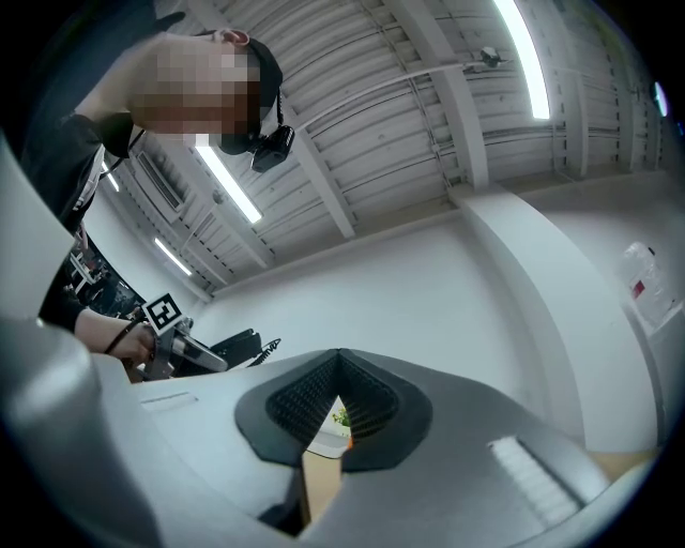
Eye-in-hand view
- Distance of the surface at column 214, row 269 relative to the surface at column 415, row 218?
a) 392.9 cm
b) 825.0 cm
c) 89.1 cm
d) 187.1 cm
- a
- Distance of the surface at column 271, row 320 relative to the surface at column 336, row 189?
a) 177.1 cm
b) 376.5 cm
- a
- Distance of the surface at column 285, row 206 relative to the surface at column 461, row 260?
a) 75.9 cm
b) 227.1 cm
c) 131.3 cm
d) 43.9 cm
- b
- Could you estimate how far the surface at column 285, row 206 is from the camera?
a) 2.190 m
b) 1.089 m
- a
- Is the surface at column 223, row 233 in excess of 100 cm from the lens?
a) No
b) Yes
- b
